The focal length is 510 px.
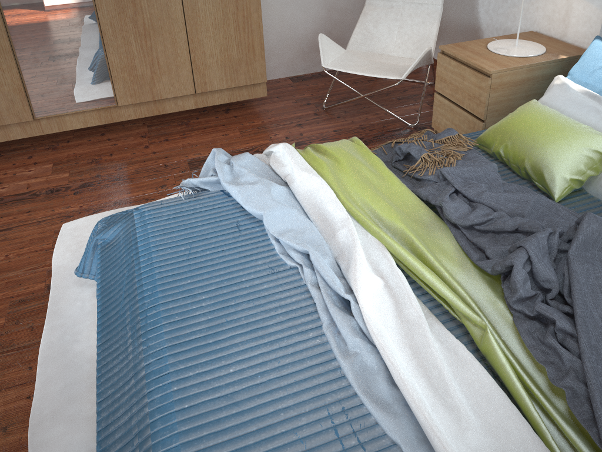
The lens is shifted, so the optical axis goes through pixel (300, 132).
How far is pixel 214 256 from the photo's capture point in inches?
63.7

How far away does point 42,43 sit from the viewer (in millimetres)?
2651

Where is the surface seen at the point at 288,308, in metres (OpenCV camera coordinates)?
(-0.03, 0.48, 1.41)

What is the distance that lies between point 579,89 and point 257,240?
148cm

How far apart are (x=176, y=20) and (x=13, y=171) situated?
3.90ft

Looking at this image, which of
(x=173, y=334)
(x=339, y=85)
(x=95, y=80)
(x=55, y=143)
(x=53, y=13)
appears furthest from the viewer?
(x=339, y=85)

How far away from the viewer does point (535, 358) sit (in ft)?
3.71

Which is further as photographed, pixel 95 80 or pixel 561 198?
pixel 95 80

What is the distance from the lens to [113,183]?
2.60m

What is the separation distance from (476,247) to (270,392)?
2.31 ft

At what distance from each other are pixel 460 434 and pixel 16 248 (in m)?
1.91

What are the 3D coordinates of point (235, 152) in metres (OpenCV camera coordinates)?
(-0.36, 0.11, 2.84)

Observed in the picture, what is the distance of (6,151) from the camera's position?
9.72ft

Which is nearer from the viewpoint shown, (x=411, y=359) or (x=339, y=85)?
(x=411, y=359)

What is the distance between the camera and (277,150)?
2.03 m

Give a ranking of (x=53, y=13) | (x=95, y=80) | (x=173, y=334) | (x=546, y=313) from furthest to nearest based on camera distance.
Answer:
1. (x=95, y=80)
2. (x=53, y=13)
3. (x=173, y=334)
4. (x=546, y=313)

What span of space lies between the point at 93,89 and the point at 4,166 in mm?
638

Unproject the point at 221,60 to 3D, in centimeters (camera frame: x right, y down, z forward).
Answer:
(-47, -42, 300)

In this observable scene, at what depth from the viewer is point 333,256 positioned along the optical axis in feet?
5.15

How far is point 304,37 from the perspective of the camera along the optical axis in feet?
12.3

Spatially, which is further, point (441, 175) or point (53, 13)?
point (53, 13)

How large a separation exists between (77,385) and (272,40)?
102 inches

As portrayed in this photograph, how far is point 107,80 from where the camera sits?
9.31 ft
